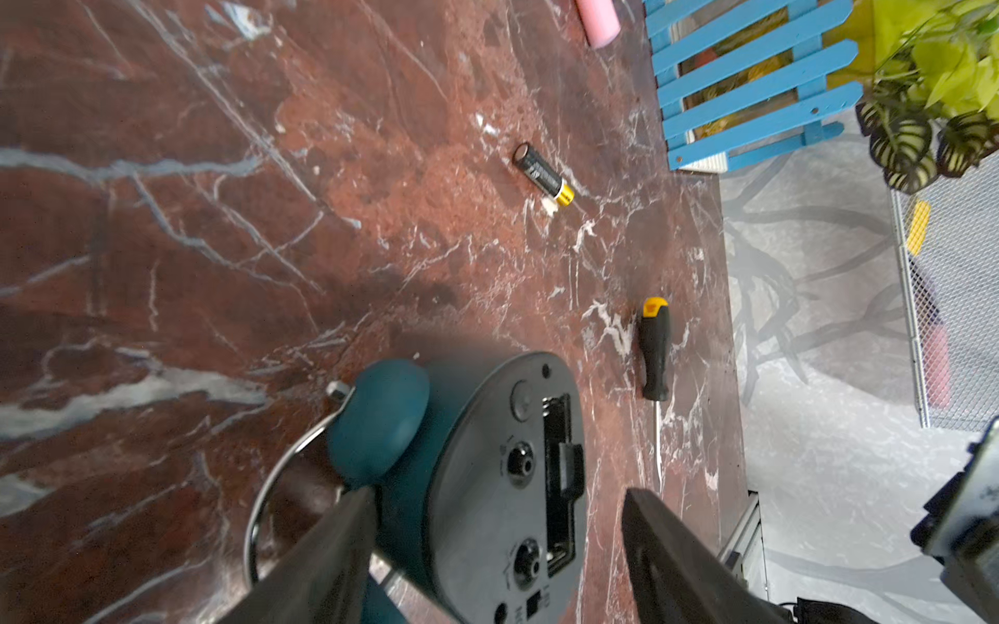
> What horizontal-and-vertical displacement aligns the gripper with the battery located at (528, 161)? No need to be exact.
19 mm right and 68 mm up in the gripper's frame.
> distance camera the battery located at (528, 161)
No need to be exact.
The camera is 208 mm from the battery located at (528, 161).
